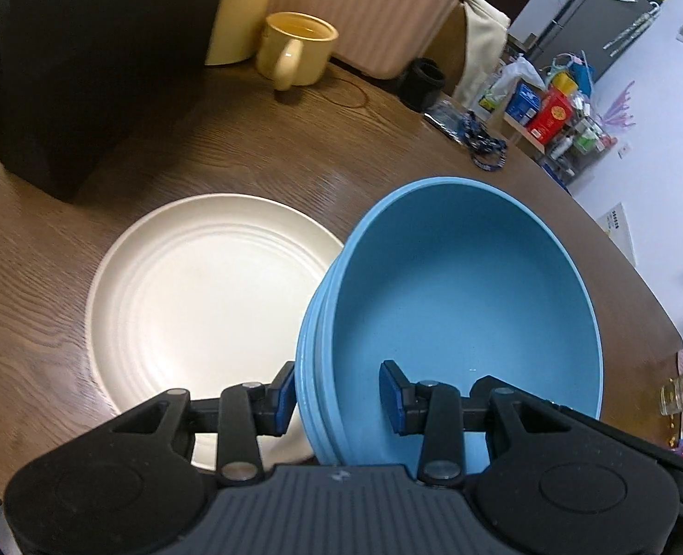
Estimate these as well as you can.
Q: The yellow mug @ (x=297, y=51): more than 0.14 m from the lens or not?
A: Yes
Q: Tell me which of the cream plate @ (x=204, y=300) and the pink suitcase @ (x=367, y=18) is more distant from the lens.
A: The pink suitcase
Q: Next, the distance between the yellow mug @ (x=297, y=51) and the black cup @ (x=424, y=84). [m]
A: 0.197 m
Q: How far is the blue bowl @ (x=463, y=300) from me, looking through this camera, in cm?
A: 17.7 cm
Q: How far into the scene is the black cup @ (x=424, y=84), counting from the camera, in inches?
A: 17.0 in
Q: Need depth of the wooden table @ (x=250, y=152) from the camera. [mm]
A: 330 mm
